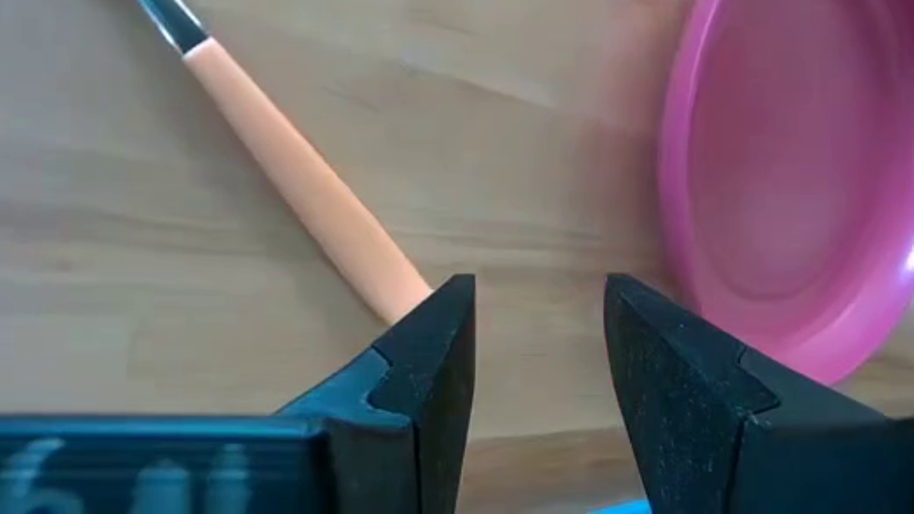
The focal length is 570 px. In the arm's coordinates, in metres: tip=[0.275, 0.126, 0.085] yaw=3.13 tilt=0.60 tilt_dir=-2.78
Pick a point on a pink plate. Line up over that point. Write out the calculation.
Pink plate: at (813, 137)
Spot straight below the gripper: (370, 227)
Gap right in the image: about 0.249 m
Gap up in the image: about 0.026 m
Image right, in the arm's axes = (cos(yaw), sin(yaw)) = (cos(3.13), sin(3.13)) = (-1.000, 0.012)
Image up, in the arm's axes = (-sin(yaw), cos(yaw)) = (-0.012, -1.000)
Move = gap right * image right + gap up * image up = 0.249 * (-1.000, 0.012) + 0.026 * (-0.012, -1.000) = (-0.249, -0.023) m
Goal = tip + move = (0.275, 0.126) + (-0.249, -0.023) = (0.026, 0.103) m
Length of the move = sqrt((-0.249)^2 + (-0.023)^2) = 0.250 m
Already lined up (within 0.02 m)? 0.250 >= 0.02, so no
